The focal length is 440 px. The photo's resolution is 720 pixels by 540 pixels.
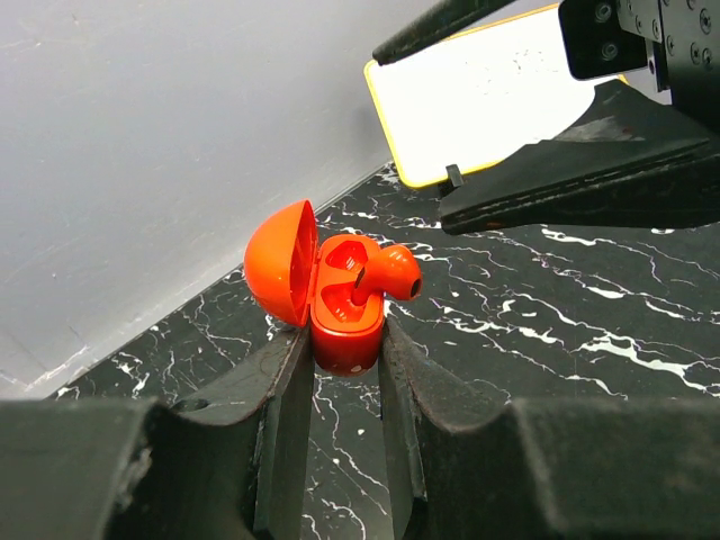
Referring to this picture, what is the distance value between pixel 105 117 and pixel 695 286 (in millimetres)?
551

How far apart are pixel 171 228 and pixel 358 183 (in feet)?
0.88

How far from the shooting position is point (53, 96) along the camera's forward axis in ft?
1.33

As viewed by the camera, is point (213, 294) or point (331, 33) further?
point (331, 33)

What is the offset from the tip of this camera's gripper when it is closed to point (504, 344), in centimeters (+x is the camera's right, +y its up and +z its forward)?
(12.1, -3.7, 19.4)

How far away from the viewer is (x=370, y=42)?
0.63 m

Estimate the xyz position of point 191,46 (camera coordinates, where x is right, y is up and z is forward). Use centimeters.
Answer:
(-17.4, 24.6, 47.5)

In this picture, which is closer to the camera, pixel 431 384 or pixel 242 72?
pixel 431 384

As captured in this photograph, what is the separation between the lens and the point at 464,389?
0.09m

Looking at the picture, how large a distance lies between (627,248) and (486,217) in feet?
1.08

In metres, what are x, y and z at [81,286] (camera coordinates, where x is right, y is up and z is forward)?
(-0.289, -0.014, 0.467)

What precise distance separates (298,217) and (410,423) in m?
0.08

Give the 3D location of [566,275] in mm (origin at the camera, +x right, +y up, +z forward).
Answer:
(188, -2, 384)

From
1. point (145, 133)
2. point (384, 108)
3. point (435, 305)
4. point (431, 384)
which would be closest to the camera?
point (431, 384)

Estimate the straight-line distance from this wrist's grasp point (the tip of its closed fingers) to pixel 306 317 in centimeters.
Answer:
2.8

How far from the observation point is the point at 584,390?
29.4 cm

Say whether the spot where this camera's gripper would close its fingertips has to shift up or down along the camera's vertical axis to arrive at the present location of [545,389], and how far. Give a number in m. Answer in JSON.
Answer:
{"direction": "down", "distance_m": 0.062}

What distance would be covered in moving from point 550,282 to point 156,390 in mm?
368

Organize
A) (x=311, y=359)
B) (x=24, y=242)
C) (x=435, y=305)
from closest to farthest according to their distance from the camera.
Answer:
(x=311, y=359), (x=435, y=305), (x=24, y=242)

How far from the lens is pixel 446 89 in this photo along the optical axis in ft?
1.86

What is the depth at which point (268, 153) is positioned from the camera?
0.57 metres

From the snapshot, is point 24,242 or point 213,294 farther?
point 213,294

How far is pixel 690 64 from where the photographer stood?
4.95 inches

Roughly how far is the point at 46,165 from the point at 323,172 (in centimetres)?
33.6

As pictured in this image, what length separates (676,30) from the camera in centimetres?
13.0

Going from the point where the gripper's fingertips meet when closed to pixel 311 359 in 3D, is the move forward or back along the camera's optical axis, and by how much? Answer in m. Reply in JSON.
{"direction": "back", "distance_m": 0.020}

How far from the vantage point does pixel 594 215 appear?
0.418ft
